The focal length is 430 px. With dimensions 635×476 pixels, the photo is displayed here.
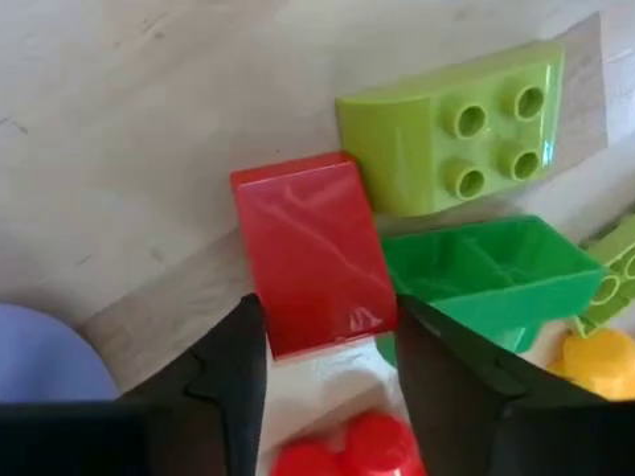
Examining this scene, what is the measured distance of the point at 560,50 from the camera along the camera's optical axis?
109 millimetres

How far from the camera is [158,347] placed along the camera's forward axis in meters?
0.126

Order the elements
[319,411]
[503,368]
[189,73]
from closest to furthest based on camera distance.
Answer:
[503,368], [189,73], [319,411]

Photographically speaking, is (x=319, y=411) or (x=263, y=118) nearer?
(x=263, y=118)

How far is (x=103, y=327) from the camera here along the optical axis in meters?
0.117

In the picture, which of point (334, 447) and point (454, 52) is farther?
point (334, 447)

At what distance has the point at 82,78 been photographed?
8.9 centimetres

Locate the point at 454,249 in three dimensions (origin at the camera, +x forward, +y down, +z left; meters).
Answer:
(0.138, 0.004, -0.043)

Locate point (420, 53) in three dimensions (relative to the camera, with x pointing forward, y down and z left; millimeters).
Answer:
(111, -47, -26)

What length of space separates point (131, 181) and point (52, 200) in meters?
0.019

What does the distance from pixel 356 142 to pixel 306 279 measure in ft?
0.123

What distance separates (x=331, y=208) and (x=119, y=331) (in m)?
0.071

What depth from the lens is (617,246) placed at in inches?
6.19

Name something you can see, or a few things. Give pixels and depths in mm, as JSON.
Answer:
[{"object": "light-green brick", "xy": [459, 126], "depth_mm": 103}, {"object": "green brick", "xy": [484, 270], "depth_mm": 127}, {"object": "red brick", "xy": [312, 251], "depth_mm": 100}]

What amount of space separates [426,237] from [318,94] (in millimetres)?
57

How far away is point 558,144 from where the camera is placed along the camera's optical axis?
0.459 feet

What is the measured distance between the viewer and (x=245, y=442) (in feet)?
0.246

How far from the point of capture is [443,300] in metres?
0.113
